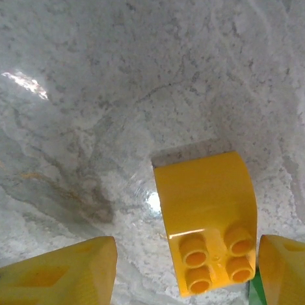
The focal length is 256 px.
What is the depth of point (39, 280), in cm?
7.0
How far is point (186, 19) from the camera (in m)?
0.071
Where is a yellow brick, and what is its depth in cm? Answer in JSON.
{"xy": [207, 218], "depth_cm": 8.1}
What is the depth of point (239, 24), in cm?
7.4
